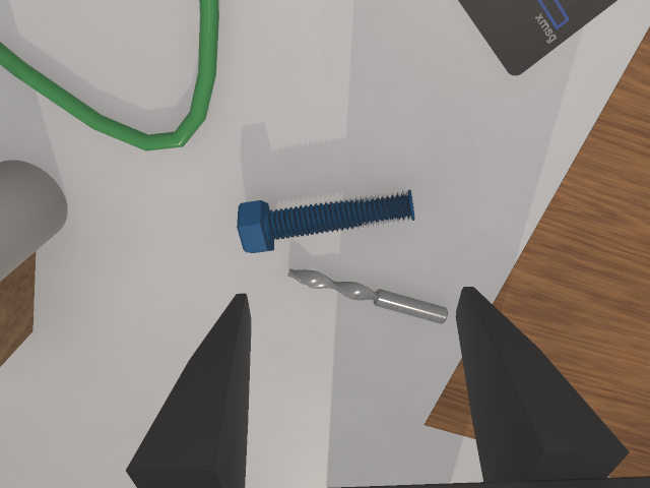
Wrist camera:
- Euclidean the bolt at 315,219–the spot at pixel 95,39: 9.8cm.
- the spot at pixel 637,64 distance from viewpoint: 17.2cm.
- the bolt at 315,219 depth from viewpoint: 19.1cm.
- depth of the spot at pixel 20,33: 18.0cm.
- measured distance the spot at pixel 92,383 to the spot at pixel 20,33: 16.0cm.
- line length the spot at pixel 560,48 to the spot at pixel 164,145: 14.1cm.
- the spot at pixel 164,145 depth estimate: 18.9cm.
